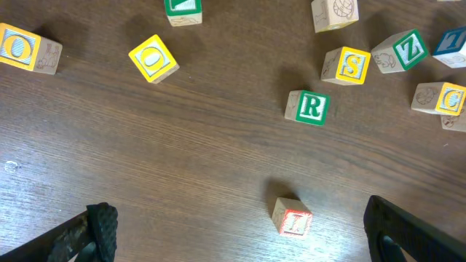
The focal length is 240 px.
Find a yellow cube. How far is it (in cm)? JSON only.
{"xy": [346, 60], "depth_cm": 22.5}
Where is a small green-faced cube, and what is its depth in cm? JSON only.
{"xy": [308, 104], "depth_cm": 22.6}
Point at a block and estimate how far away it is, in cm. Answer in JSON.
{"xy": [151, 57], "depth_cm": 20.4}
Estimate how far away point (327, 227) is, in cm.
28.3
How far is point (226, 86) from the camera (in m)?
0.245
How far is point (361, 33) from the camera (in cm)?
25.4
